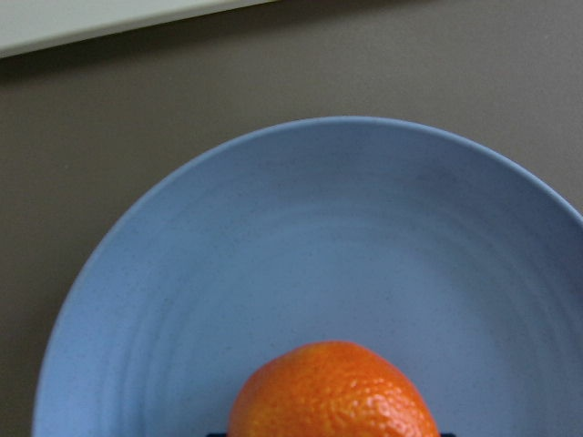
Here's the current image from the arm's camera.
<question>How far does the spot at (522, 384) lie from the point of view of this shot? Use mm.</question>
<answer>around 170 millimeters</answer>
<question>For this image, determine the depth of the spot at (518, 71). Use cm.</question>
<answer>around 19.6 centimeters</answer>
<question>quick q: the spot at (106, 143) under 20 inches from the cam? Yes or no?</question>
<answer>yes</answer>
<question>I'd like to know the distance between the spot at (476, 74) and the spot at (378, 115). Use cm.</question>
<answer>around 5.0 centimeters</answer>
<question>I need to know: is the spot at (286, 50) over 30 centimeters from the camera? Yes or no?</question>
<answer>no</answer>
